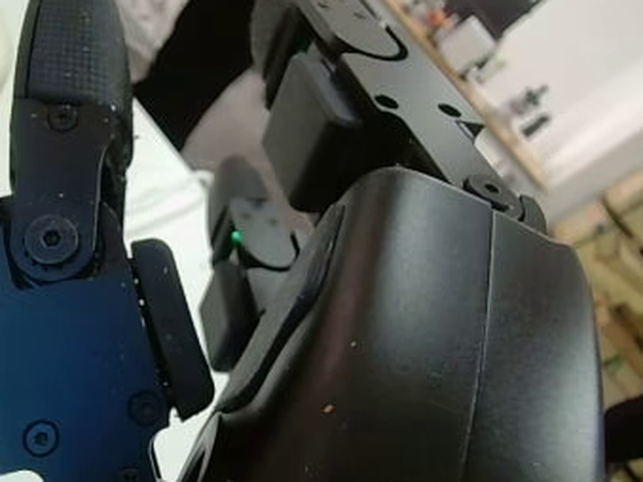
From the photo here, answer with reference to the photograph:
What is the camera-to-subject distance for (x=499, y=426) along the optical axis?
0.199ft

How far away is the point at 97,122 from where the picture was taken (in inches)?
2.89

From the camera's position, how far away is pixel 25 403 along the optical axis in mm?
61

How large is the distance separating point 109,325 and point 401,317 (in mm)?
34

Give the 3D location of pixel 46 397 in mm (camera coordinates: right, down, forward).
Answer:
(-32, 19, 62)

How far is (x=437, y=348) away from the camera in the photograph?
6.2cm

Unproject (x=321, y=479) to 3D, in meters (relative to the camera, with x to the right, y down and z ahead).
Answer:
(0.000, 0.022, 0.052)

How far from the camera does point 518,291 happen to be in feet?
0.234

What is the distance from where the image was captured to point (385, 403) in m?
0.057

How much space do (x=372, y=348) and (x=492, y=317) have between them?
0.016 metres

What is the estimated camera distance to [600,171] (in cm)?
318.0

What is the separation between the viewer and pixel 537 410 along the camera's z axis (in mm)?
63

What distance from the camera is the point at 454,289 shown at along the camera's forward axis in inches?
2.65

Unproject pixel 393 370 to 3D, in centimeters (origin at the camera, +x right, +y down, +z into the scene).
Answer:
(0.7, 1.3, 5.9)

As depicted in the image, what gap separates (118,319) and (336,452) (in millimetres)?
31
